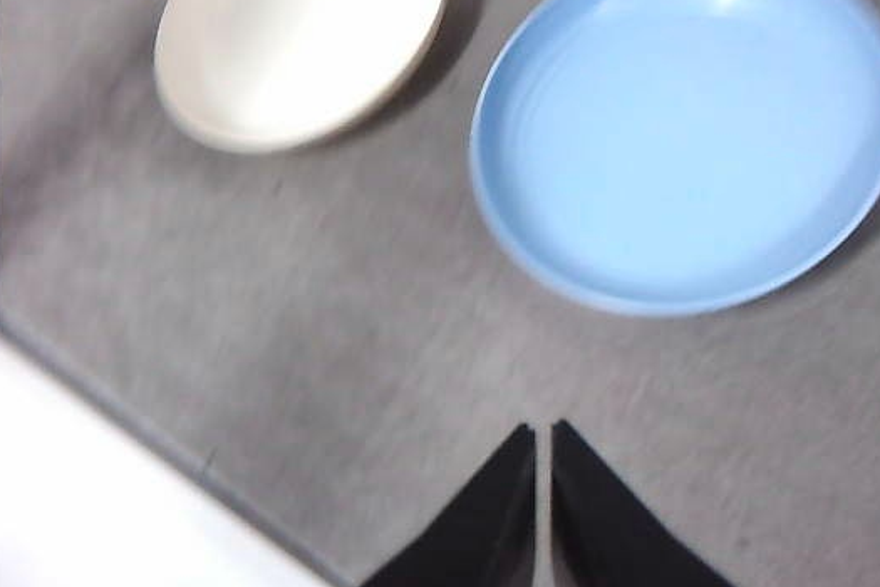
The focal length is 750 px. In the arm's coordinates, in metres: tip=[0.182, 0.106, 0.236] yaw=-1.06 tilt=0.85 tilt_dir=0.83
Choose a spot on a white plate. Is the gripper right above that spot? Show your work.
White plate: pixel (304, 7)
Where the gripper would land: (714, 547)
Gap right in the picture ≈ -0.225 m
Gap up in the picture ≈ 0.322 m
Picture right, in the arm's axes = (cos(yaw), sin(yaw)) = (cos(-1.06), sin(-1.06)) = (0.489, -0.872)
Picture up, in the arm's axes = (-sin(yaw), cos(yaw)) = (0.872, 0.489)
Move = gap right · picture right + gap up · picture up = -0.225 · (0.489, -0.872) + 0.322 · (0.872, 0.489) = (0.171, 0.354) m
New position = tip + move = (0.182, 0.106) + (0.171, 0.354) = (0.353, 0.460) m
Distance to move = √(0.171² + 0.354²) = 0.393 m
Lined up (within 0.02 m)? 0.393 ≥ 0.02, so no
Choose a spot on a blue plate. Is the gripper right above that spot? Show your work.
Blue plate: pixel (693, 121)
Where the gripper would land: (714, 547)
Gap right in the picture ≈ 0.008 m (measured in the arm's xy plane; from this camera angle, the point appears left of the landing spot)
Gap up in the picture ≈ 0.197 m
Picture right, in the arm's axes = (cos(yaw), sin(yaw)) = (cos(-1.06), sin(-1.06)) = (0.489, -0.872)
Picture up, in the arm's axes = (-sin(yaw), cos(yaw)) = (0.872, 0.489)
Move = gap right · picture right + gap up · picture up = 0.008 · (0.489, -0.872) + 0.197 · (0.872, 0.489) = (0.176, 0.089) m
New position = tip + move = (0.182, 0.106) + (0.176, 0.089) = (0.358, 0.195) m
Distance to move = √(0.176² + 0.089²) = 0.197 m
Lined up (within 0.02 m)? 0.197 ≥ 0.02, so no
